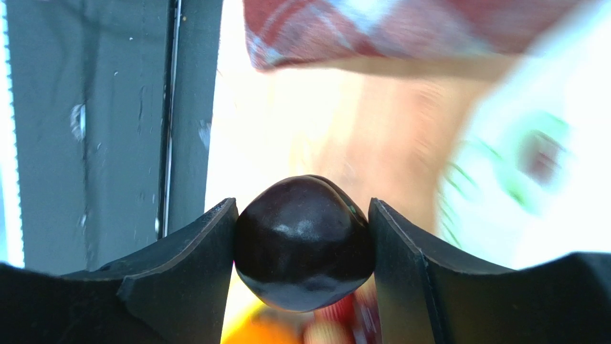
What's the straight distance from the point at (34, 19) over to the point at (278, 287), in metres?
Approximately 0.268 m.
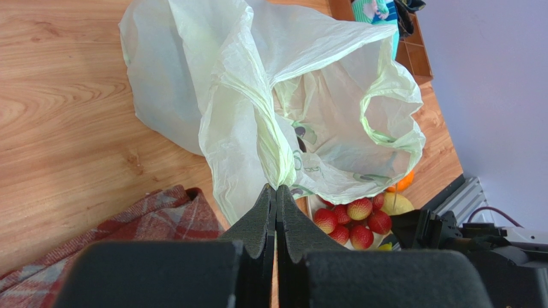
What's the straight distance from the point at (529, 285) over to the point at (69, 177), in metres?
Approximately 0.456 m.
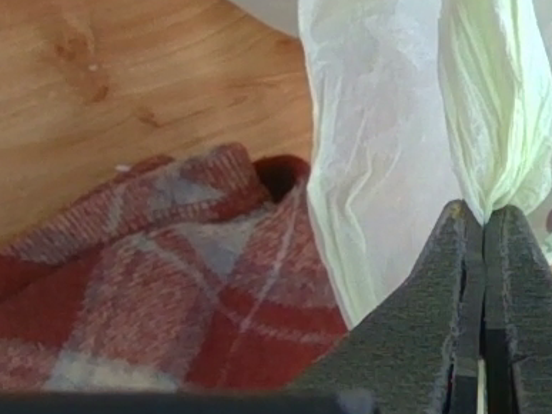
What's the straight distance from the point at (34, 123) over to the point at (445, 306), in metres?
Approximately 0.263 m.
